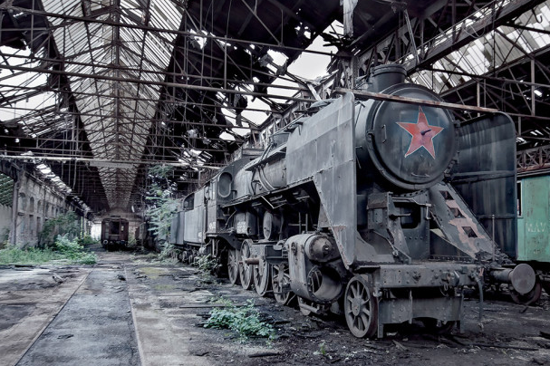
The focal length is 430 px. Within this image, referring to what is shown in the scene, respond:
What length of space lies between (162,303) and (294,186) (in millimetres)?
3576

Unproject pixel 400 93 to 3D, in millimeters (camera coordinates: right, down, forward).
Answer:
(1614, -1149, 5590)

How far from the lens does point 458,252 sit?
5.40 m

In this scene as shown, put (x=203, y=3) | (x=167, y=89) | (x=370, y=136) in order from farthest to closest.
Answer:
(x=167, y=89)
(x=203, y=3)
(x=370, y=136)

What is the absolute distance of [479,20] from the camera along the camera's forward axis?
30.1ft

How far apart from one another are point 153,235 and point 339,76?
72.5 ft

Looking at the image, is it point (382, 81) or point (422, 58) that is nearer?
point (382, 81)

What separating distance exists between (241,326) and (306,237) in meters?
1.47

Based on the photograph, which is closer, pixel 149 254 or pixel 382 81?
pixel 382 81

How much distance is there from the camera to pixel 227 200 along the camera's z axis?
37.9 ft

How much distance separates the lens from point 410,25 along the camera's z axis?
33.2ft

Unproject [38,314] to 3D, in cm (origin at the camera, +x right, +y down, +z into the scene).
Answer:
(-377, 211, 701)

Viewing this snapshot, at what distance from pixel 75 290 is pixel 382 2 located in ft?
31.7

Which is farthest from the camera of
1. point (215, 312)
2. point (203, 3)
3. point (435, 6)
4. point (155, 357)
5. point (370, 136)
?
point (203, 3)

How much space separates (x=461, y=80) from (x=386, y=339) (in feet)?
42.0

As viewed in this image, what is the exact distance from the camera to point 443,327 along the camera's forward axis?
218 inches

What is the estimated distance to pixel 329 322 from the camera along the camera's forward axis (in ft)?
20.1

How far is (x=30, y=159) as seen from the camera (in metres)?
22.8

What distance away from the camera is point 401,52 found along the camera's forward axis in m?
11.1

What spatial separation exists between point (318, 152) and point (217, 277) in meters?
7.63

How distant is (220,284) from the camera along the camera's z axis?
1120cm

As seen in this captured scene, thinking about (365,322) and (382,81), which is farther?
(382,81)

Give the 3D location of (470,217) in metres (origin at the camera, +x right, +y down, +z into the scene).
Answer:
(2.71, 0.48, 5.93)
